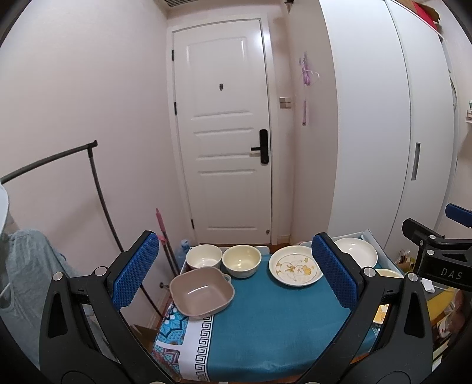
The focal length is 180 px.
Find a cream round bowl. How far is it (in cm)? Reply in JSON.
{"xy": [242, 260], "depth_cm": 51.3}
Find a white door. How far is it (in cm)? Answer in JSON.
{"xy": [224, 133], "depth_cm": 137.2}
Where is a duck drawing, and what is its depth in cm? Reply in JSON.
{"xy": [296, 269], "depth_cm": 47.9}
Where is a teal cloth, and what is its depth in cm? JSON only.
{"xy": [265, 319], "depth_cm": 33.2}
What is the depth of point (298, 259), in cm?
51.4
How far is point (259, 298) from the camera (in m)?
0.40
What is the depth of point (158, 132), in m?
1.19
